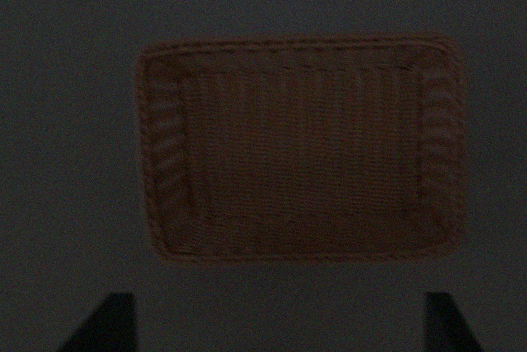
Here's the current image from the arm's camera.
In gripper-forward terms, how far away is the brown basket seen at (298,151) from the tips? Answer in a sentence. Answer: The along-axis distance from the fingertips to the brown basket seen at (298,151) works out to 40.9 centimetres.
